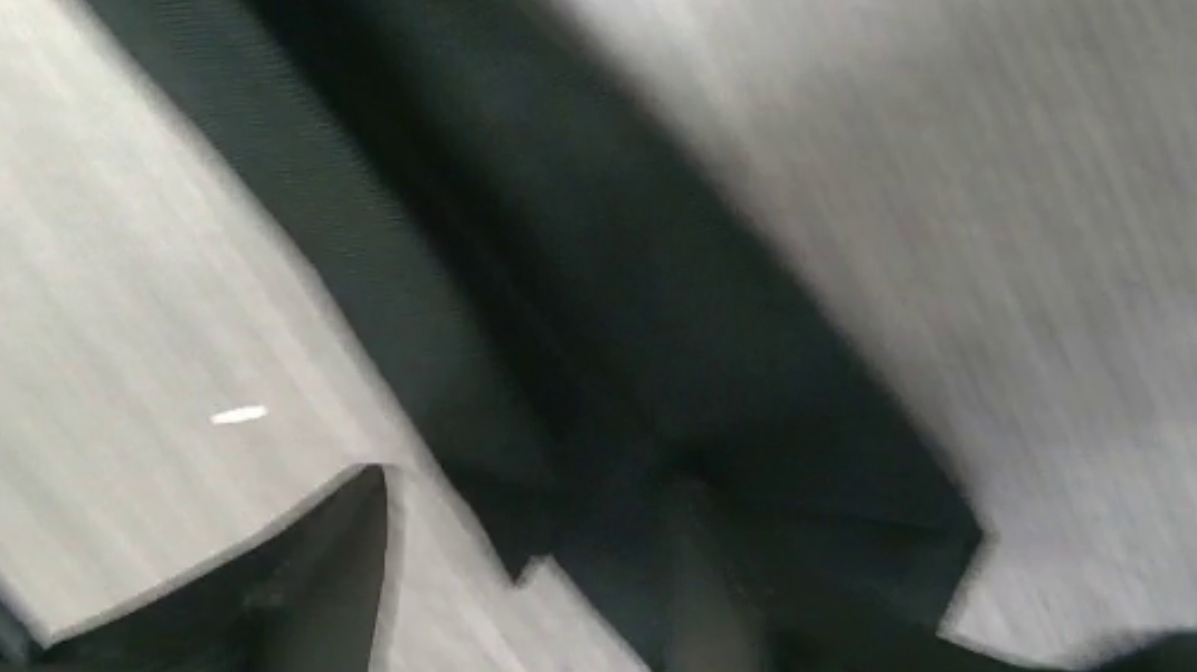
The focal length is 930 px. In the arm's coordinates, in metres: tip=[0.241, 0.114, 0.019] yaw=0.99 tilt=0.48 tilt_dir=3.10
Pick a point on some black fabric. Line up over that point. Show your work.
Black fabric: pixel (575, 324)
Spot straight below the gripper: (540, 454)
Error right in the picture: about 0.005 m
Error up in the picture: about 0.025 m
Picture right, in the arm's axes = (cos(yaw), sin(yaw)) = (cos(0.99), sin(0.99)) = (0.549, 0.836)
Picture up, in the arm's axes = (-sin(yaw), cos(yaw)) = (-0.836, 0.549)
Move = error right * picture right + error up * picture up = 0.005 * (0.549, 0.836) + 0.025 * (-0.836, 0.549) = (-0.018, 0.018) m
Goal = tip + move = (0.241, 0.114) + (-0.018, 0.018) = (0.223, 0.132) m
Distance to move = sqrt((-0.018)^2 + 0.018^2) = 0.025 m
Already lined up (within 0.02 m)? 0.025 >= 0.02, so no
